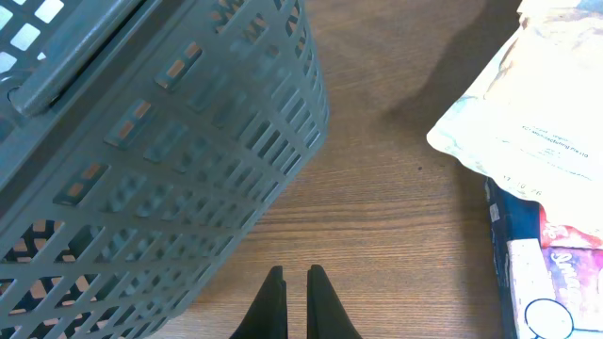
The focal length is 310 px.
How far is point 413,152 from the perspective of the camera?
0.331m

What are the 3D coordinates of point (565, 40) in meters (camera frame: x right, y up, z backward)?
(0.223, 0.107, -0.253)

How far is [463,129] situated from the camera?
246 millimetres

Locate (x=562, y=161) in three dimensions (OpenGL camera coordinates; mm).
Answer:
(195, 5, -224)

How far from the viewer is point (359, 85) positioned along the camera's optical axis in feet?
1.233

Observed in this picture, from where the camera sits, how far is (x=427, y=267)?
294 millimetres

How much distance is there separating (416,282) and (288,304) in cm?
13.4

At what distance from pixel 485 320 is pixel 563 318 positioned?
70 millimetres

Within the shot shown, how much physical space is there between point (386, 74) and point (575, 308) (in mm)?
276

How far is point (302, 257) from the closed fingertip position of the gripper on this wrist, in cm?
25.0

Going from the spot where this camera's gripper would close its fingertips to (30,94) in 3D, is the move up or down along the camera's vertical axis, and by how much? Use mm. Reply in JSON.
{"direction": "up", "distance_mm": 61}

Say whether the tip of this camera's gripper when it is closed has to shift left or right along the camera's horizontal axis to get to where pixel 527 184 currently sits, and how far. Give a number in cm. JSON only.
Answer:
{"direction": "right", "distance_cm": 16.7}

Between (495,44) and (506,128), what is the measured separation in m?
0.148

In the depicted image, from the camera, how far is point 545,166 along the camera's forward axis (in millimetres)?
225

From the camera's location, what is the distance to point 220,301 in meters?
0.353

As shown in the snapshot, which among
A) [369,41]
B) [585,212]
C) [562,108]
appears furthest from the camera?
[369,41]

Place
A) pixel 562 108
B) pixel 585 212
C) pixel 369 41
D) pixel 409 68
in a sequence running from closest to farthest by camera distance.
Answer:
1. pixel 585 212
2. pixel 562 108
3. pixel 409 68
4. pixel 369 41

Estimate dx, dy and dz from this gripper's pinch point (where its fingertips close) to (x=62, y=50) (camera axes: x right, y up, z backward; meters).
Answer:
(-0.082, 0.076, -0.010)

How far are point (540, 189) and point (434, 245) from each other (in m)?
0.107

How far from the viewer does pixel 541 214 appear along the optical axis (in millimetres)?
225

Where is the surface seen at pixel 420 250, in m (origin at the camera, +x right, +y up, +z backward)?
(0.120, -0.081, -0.300)

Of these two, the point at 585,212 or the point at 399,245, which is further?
the point at 399,245

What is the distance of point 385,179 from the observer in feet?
1.088

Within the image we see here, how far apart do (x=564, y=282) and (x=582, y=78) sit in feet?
0.515

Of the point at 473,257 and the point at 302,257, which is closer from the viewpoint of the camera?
the point at 473,257

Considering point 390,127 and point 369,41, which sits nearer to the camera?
point 390,127

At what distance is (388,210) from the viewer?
0.321m
